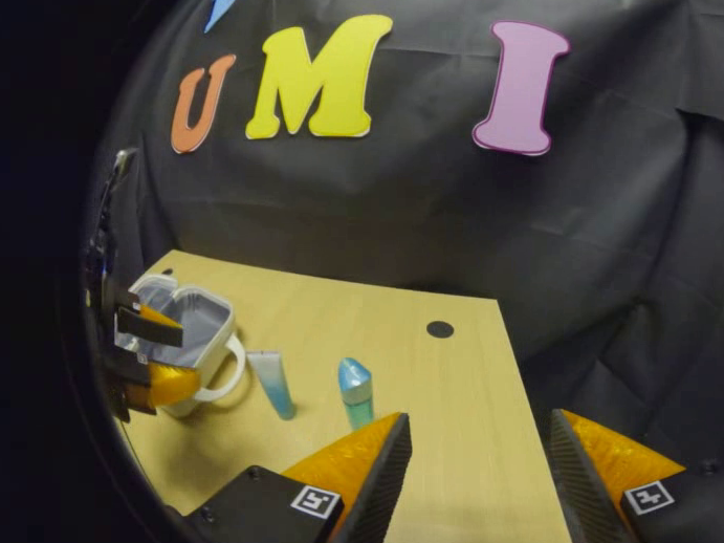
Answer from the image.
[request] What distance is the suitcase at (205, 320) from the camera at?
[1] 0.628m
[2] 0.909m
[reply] 1
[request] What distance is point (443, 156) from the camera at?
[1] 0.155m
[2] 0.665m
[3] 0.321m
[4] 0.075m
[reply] 2
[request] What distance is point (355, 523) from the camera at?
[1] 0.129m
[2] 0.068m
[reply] 2
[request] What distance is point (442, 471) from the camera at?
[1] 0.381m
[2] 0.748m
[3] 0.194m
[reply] 1
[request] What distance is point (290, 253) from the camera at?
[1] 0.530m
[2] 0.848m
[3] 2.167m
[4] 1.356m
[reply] 2
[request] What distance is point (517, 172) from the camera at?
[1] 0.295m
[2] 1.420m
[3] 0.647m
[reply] 3
